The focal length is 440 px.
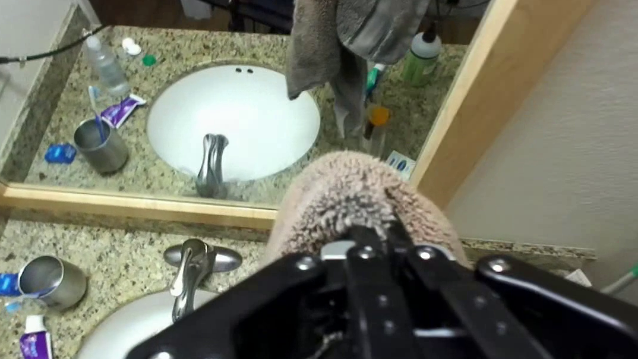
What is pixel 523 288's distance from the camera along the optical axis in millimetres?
114

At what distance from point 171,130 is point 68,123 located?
25.0cm

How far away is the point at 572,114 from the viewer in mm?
478

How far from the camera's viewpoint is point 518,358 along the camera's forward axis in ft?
0.259

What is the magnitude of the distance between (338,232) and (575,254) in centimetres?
82.7

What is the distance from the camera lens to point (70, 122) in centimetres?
103.9

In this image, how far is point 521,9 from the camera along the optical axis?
35.0 cm

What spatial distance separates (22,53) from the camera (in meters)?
0.965

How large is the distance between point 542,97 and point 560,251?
485 mm

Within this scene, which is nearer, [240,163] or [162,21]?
[240,163]

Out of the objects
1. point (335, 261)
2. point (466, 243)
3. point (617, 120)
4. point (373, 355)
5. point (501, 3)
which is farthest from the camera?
point (466, 243)

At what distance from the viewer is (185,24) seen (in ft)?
8.119

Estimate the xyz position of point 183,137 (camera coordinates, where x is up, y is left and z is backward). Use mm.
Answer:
(104, 334, -1062)

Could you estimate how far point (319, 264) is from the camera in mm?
121

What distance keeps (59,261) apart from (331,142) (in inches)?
24.33

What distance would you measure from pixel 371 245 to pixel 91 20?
131.9 centimetres

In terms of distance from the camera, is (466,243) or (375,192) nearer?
(375,192)

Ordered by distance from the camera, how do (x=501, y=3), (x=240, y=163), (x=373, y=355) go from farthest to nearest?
(x=240, y=163)
(x=501, y=3)
(x=373, y=355)

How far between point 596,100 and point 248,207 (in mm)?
573

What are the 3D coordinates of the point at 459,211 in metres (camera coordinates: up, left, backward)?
(-0.052, -0.226, -0.716)

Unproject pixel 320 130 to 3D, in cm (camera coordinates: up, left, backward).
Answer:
(11.8, -0.3, -105.6)

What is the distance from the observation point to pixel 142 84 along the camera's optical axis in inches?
44.09

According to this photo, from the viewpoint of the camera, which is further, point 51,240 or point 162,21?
point 162,21
